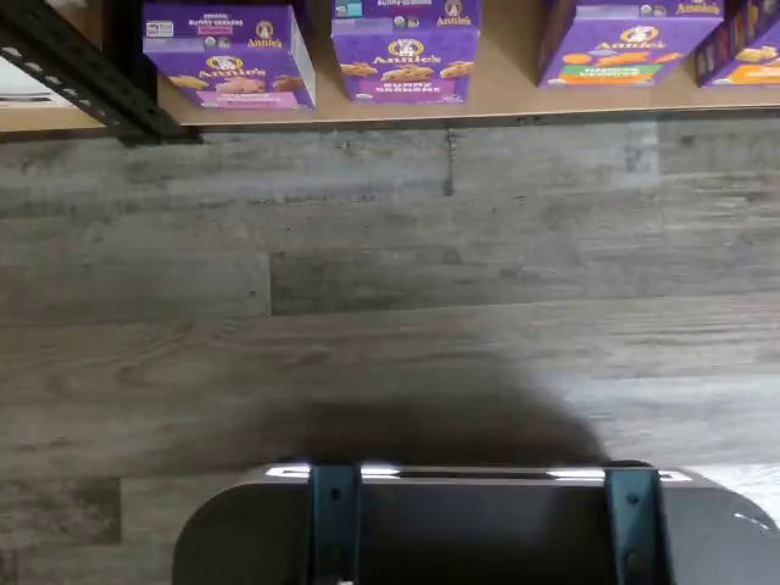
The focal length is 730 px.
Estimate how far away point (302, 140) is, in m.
0.96
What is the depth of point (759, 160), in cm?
94.2
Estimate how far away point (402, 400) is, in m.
0.93
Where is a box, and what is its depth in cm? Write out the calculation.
Pixel: (407, 51)
Edges: (335, 51), (475, 51)
Apparent span = 475 - 335 = 140 px
Physical span: about 13.7 cm
Distance = focal length * physical span / apparent span = 730 * 13.7 / 140 = 71.4 cm
